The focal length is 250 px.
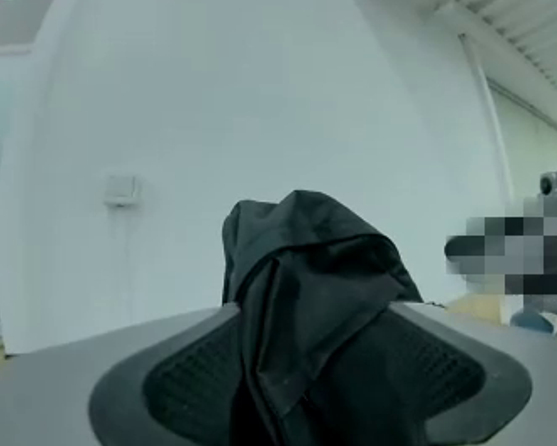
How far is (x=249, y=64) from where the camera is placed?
77.1 cm

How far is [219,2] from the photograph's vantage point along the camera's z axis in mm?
743

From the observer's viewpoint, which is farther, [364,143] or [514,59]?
[514,59]

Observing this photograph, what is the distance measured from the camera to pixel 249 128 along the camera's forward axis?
0.761 m

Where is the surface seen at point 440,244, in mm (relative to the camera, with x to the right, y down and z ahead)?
(708, 113, 992)

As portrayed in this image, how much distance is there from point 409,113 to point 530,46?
82.67 inches

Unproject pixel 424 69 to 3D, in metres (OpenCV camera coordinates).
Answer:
(0.766, -0.806, 1.056)

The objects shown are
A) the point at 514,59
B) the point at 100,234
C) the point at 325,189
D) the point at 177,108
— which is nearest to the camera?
the point at 100,234

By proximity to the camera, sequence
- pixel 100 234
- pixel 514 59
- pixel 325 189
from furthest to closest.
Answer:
pixel 514 59, pixel 325 189, pixel 100 234

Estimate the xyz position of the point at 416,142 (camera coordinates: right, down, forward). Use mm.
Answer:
(611, -353, 986)

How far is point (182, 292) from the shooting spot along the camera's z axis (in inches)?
26.69

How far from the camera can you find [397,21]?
3.379 feet

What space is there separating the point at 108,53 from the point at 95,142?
0.305m

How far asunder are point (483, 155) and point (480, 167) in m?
0.105

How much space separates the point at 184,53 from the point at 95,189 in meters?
0.504

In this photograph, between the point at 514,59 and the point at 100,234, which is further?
the point at 514,59

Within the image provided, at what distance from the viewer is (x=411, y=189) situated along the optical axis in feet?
3.135

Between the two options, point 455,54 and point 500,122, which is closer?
point 455,54

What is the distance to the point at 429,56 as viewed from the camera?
42.85 inches

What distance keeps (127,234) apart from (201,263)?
0.213 m

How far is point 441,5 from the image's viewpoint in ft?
3.403

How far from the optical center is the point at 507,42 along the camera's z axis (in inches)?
53.55

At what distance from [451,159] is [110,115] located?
142.3 cm
